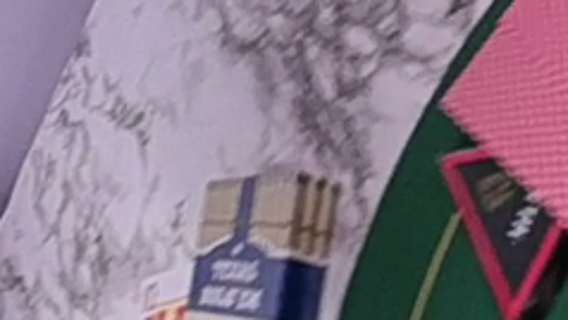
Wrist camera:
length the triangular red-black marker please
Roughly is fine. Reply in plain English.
It comes to about 0.05 m.
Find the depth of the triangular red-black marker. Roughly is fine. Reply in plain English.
Roughly 0.22 m from the viewpoint.
